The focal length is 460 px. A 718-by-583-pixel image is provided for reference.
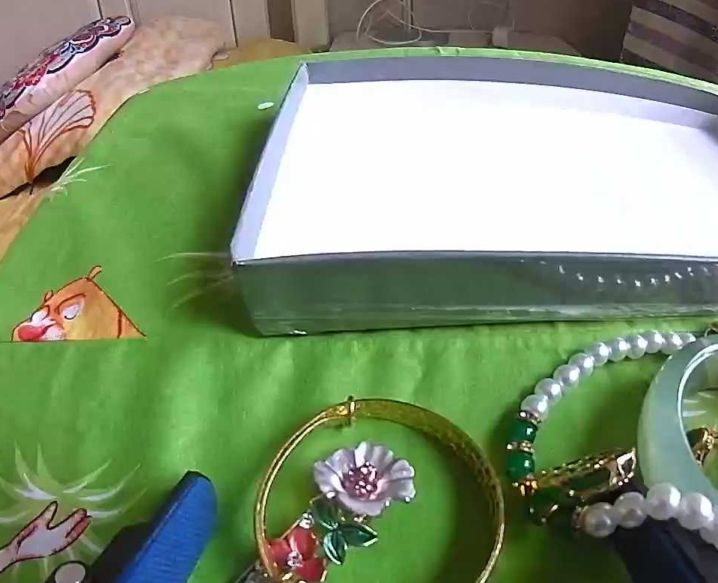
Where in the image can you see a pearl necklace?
(606, 358)

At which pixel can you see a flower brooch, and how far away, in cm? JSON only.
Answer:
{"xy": [329, 530], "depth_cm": 9.7}

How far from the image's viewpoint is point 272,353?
141 mm

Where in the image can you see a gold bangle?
[486, 485]

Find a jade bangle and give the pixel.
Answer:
(665,425)

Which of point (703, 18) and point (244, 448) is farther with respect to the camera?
point (703, 18)

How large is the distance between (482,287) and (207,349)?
0.09 meters

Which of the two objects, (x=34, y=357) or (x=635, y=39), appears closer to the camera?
(x=34, y=357)

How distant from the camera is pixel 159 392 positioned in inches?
5.30

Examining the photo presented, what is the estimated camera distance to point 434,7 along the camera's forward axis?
870 mm

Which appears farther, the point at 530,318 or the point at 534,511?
the point at 530,318

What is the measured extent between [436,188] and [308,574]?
0.16 meters

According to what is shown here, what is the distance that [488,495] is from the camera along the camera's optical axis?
10.3 centimetres

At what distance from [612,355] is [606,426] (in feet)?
0.08

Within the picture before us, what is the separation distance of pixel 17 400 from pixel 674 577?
207mm

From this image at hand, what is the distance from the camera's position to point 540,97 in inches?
9.63

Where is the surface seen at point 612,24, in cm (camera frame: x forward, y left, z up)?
(85.1, -57.4, 66.8)

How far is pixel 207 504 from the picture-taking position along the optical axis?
100mm

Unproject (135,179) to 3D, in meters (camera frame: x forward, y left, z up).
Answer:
(0.229, 0.123, 0.064)

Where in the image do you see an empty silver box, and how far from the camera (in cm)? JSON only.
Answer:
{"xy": [561, 298], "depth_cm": 13.1}

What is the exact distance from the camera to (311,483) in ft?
0.36

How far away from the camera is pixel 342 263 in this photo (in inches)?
4.87
